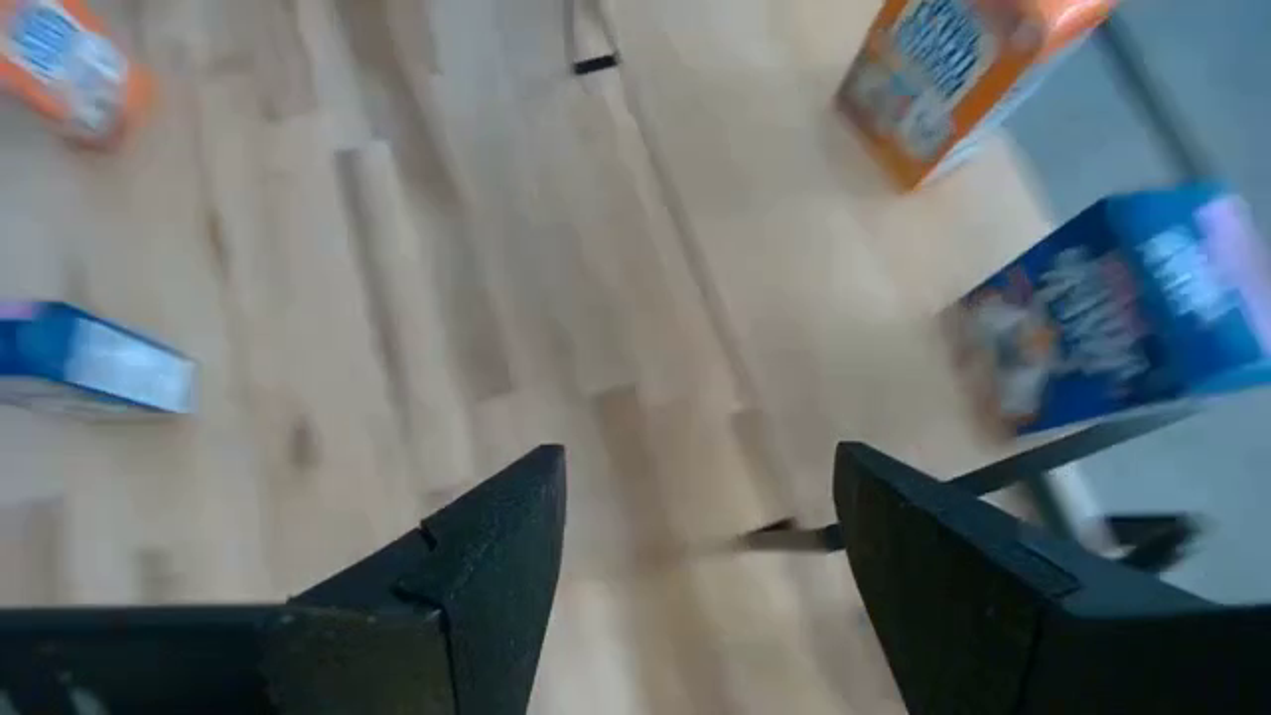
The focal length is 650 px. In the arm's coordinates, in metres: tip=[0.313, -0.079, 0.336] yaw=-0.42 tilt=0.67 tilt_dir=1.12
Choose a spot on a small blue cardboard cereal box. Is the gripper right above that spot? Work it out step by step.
Small blue cardboard cereal box: pixel (1119, 324)
Going straight down, the gripper lands at: (649, 541)
Gap right in the image ≈ 0.160 m
Gap up in the image ≈ 0.066 m
Image right, in the arm's axes = (cos(yaw), sin(yaw)) = (cos(-0.42), sin(-0.42)) = (0.913, -0.408)
Image up, in the arm's axes = (-sin(yaw), cos(yaw)) = (0.408, 0.913)
Move = gap right * image right + gap up * image up = 0.160 * (0.913, -0.408) + 0.066 * (0.408, 0.913) = (0.173, -0.005) m
New position = tip + move = (0.313, -0.079) + (0.173, -0.005) = (0.486, -0.084) m
Length of the move = sqrt(0.173^2 + (-0.005)^2) = 0.173 m
Lined up (within 0.02 m)? 0.173 >= 0.02, so no
